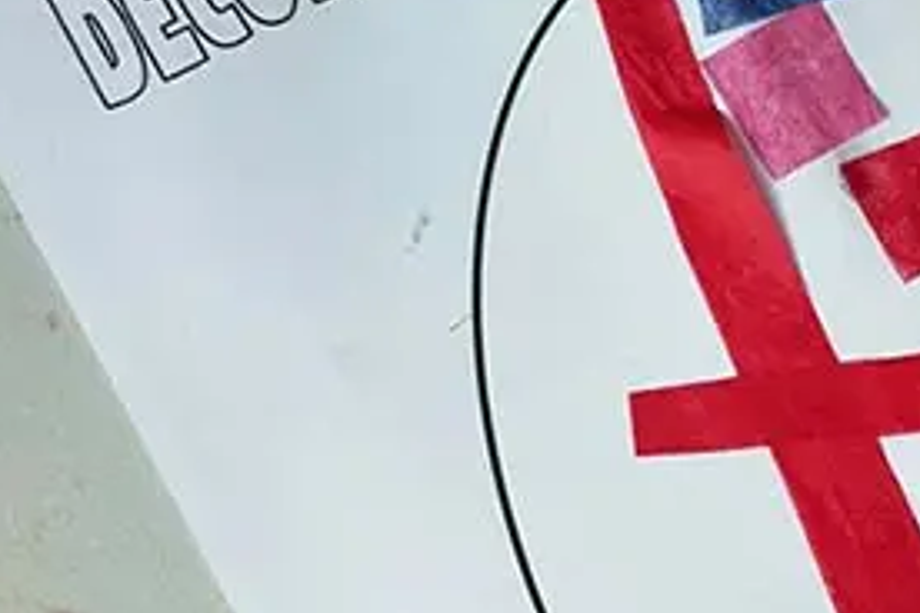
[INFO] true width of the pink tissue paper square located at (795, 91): 2cm
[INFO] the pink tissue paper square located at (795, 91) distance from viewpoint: 55cm
